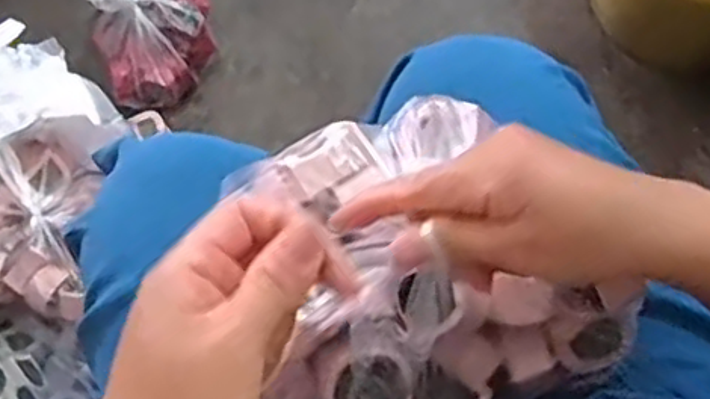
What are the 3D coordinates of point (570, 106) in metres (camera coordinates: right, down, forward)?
(0.146, -0.063, 0.585)

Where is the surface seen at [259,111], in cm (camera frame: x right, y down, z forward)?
(-13.2, -11.9, 116.0)

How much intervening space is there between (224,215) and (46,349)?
2.100ft

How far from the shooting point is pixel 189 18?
1095mm

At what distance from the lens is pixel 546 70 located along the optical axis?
23.48 inches

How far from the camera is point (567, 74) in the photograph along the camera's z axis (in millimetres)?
611

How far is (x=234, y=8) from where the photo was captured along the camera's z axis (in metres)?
1.17

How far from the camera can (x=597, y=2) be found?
1.15 metres

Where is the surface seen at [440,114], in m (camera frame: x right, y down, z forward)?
(0.046, -0.046, 0.464)

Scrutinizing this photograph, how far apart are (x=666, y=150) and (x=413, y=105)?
2.516 ft

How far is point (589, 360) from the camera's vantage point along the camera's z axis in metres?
0.48

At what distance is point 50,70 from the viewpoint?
93.4cm

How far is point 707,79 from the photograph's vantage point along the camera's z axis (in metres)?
1.07

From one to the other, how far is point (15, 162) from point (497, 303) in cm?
61.9

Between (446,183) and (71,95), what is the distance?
0.67 metres

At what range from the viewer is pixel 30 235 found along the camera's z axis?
33.92 inches
